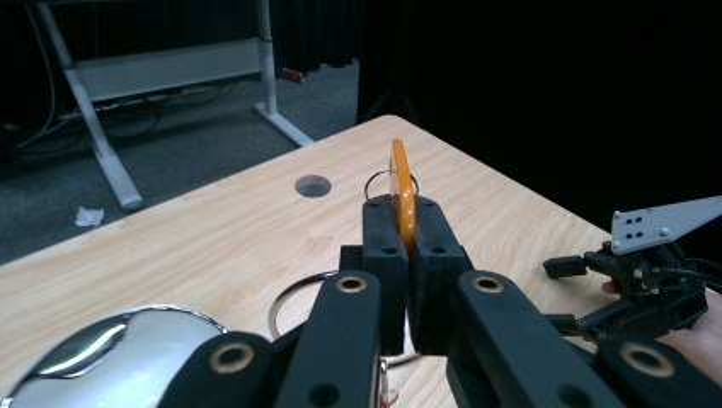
Q: Need depth of the spot at pixel (130,31) from the camera. In cm, please. Digits only.
A: 151.8
Q: Need depth of the spot at pixel (63,328) from the camera. In cm, please. Digits only.
A: 32.4
Q: Need depth of the spot at pixel (280,50) from the camera. In cm, please. Digits only.
A: 215.1
Q: Need depth of the spot at pixel (261,19) from the camera. In cm, please. Digits only.
A: 155.1
Q: Need depth of the spot at pixel (482,223) from the camera. In cm, please. Digits only.
A: 48.3
Q: Need depth of the spot at pixel (416,279) from the camera. In cm, please. Digits only.
A: 8.3
